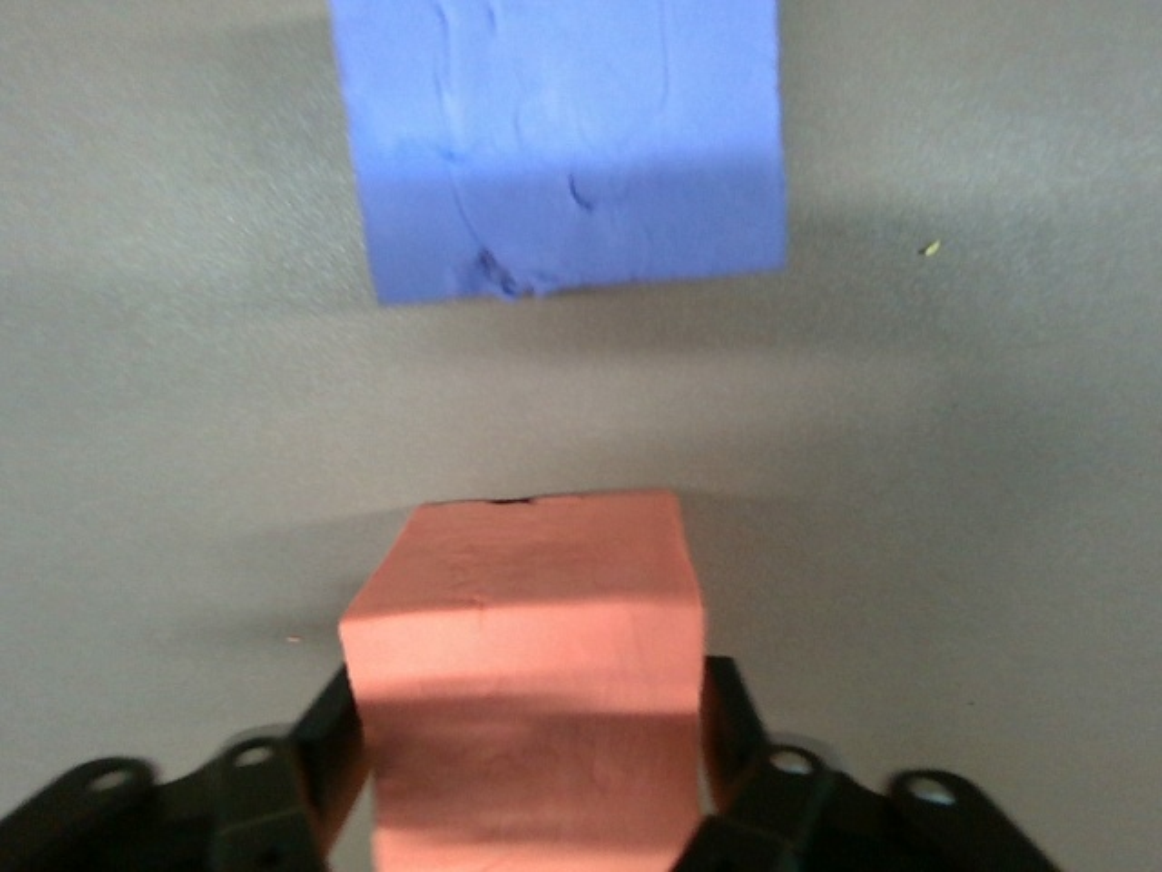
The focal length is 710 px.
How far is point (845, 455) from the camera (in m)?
0.173
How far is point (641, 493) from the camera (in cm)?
17.4
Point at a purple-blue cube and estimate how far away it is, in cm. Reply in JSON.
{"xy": [571, 146], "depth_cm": 9.9}
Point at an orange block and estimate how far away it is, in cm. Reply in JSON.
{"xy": [521, 618], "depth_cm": 11.8}
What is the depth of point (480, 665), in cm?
12.0
